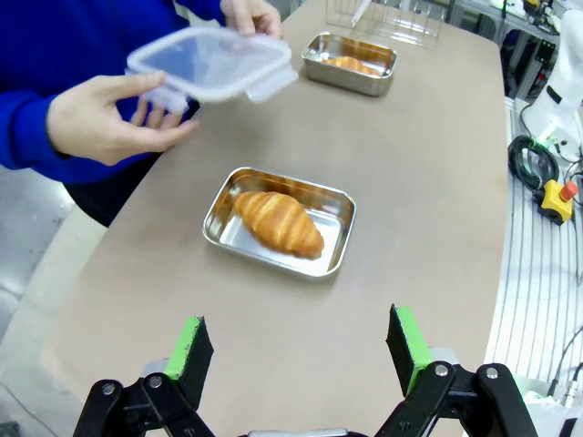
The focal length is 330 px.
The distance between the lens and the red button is 549 mm.
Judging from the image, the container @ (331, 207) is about 191 mm long.
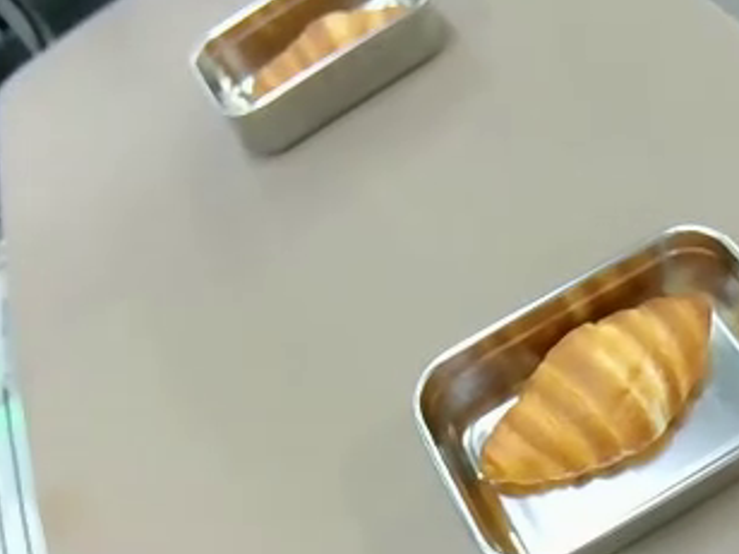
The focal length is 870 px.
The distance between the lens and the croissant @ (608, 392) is 420 mm.
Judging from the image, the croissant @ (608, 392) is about 128 mm long.
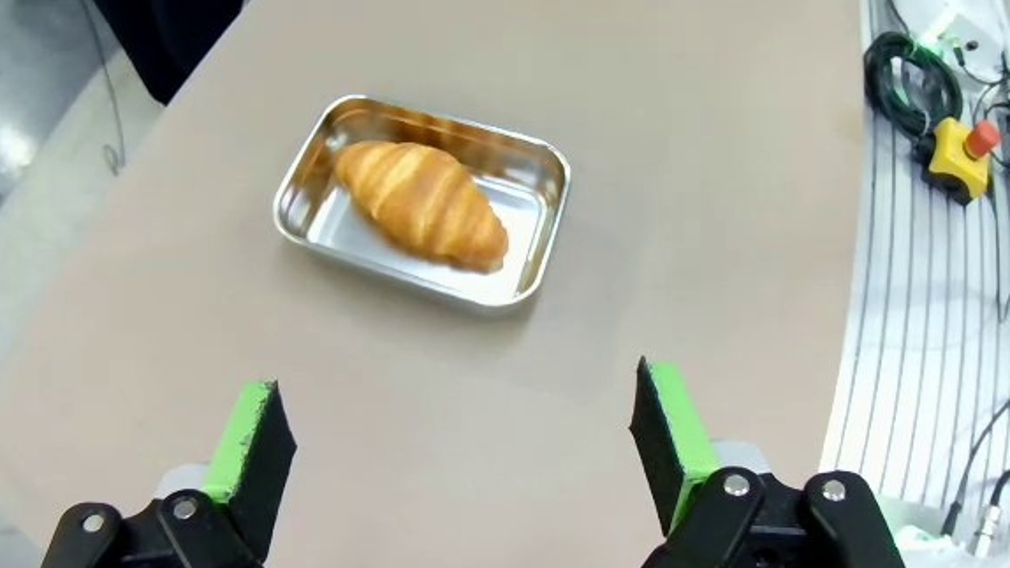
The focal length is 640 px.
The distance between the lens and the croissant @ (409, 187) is 435 mm.
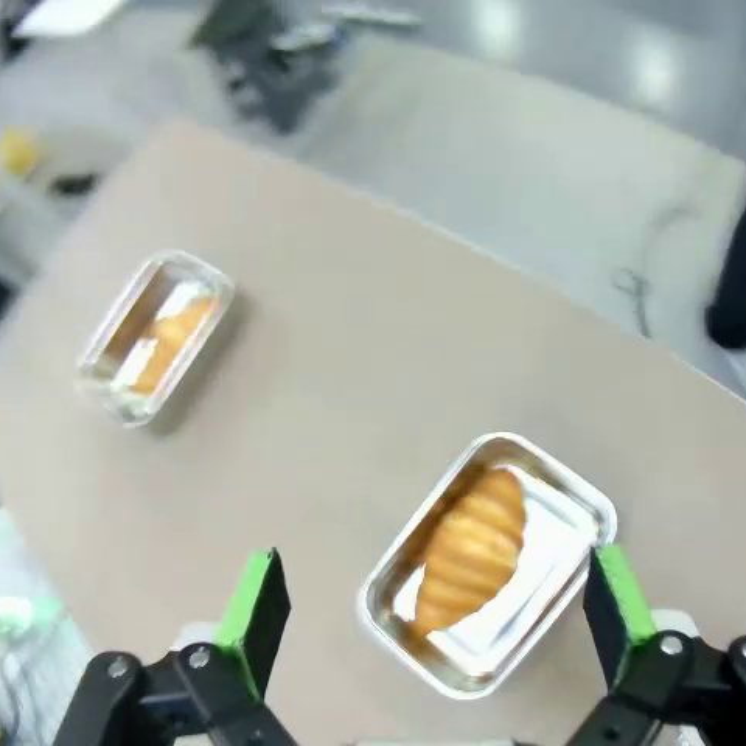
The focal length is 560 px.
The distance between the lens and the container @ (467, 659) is 417 mm.
